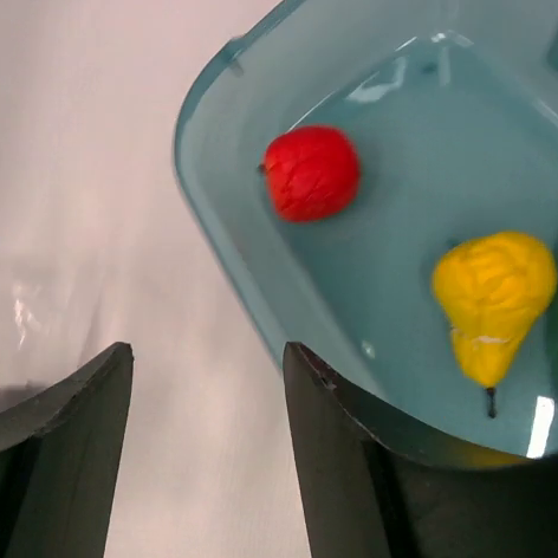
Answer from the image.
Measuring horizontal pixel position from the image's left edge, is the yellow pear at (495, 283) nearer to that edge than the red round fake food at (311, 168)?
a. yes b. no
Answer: b
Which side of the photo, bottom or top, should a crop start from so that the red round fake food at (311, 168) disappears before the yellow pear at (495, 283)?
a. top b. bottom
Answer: a
